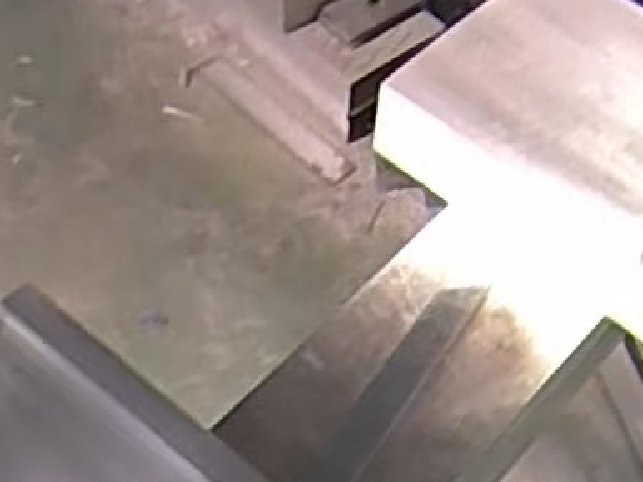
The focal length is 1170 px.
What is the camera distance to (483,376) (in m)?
0.557

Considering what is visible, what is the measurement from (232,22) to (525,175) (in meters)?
0.893

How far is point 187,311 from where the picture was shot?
1.203 m

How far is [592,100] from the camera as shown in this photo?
2.007 feet

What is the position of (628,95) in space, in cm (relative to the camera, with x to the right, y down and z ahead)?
(16.5, -7.8, 62.0)

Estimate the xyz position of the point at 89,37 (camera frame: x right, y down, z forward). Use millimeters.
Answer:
(-288, -252, 1457)

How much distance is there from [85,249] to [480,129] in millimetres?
727

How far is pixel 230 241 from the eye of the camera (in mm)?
1263

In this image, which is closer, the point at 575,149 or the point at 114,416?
the point at 114,416

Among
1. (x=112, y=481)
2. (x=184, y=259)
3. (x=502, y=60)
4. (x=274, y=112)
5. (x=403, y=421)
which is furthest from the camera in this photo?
(x=274, y=112)

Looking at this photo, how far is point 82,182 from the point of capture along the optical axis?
50.62 inches

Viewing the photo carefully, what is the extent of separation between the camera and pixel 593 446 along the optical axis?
1.125 m

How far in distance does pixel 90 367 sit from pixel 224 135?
894 mm

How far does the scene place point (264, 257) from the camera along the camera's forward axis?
4.118 feet

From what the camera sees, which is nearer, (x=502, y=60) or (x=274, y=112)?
(x=502, y=60)

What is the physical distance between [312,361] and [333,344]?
1.3 centimetres

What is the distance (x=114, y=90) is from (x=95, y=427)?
975 mm

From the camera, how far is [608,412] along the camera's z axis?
1.150 metres

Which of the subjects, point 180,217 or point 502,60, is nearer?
point 502,60

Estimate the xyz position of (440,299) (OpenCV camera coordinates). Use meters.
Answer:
(0.058, 0.029, 0.571)

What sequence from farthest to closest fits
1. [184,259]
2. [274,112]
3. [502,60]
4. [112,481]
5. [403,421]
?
[274,112], [184,259], [502,60], [403,421], [112,481]

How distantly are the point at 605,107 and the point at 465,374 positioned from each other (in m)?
0.166

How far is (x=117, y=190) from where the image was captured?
50.85 inches
